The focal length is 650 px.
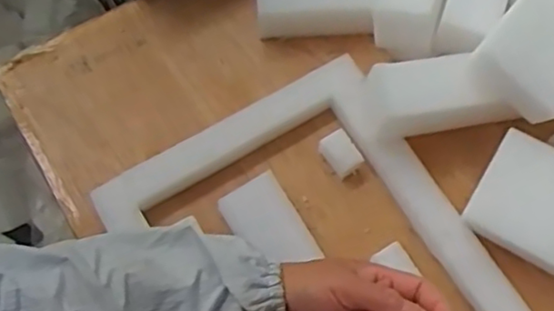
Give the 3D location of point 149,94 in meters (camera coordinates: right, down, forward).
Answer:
(-0.118, -0.057, 0.603)

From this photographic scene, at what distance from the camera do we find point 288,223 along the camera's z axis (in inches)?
20.88

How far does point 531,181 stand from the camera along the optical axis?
0.495 metres

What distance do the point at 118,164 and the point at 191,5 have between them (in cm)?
16.8

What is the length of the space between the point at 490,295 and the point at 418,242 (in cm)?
7.2

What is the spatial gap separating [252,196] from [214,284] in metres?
0.094

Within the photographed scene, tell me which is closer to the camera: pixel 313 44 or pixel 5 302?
pixel 5 302

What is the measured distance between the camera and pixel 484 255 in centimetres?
52.8

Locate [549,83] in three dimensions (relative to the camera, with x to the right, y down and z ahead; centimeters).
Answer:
(21.5, -5.7, 50.6)

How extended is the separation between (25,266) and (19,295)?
25 millimetres

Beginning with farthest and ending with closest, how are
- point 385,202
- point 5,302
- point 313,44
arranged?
point 313,44 → point 385,202 → point 5,302

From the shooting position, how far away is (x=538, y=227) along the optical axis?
1.624 ft

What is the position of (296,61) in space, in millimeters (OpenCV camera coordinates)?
(18, -90, 620)

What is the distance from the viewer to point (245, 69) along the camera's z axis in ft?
2.032

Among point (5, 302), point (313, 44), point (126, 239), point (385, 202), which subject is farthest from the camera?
point (313, 44)

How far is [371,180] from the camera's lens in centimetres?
57.1

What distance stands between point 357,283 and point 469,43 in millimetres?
236

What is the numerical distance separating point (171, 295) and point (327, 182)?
0.184 m

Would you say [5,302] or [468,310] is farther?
[468,310]

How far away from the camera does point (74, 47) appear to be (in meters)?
0.606

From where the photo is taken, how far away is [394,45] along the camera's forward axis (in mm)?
583

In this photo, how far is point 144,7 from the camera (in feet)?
2.048
